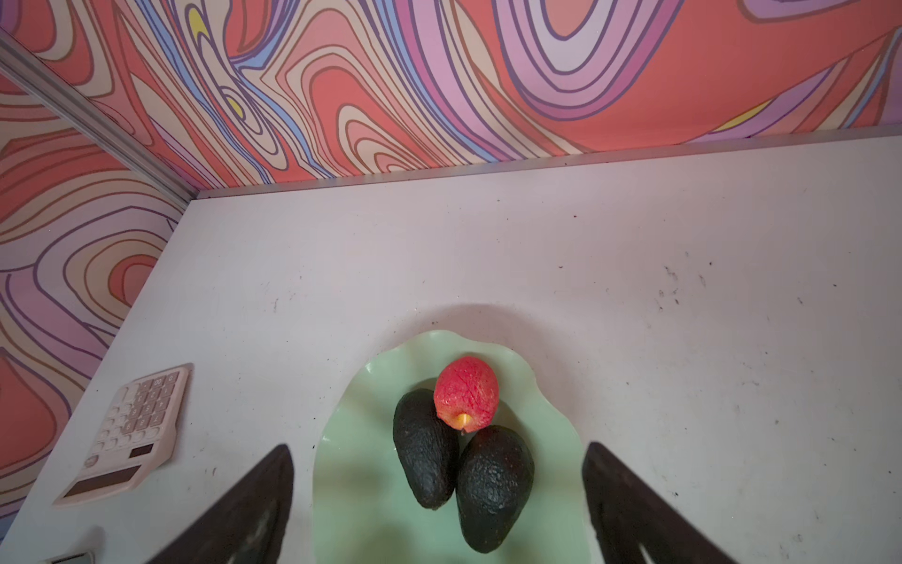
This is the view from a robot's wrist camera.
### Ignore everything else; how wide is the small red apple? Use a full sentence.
A grasp on the small red apple requires a jaw opening of about 2.1 inches.

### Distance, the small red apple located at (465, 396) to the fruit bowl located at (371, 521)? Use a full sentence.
The real-world distance between the small red apple located at (465, 396) and the fruit bowl located at (371, 521) is approximately 5.8 inches.

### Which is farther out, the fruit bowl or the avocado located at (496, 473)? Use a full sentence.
Seen from the camera, of the fruit bowl and the avocado located at (496, 473) the further one is the fruit bowl.

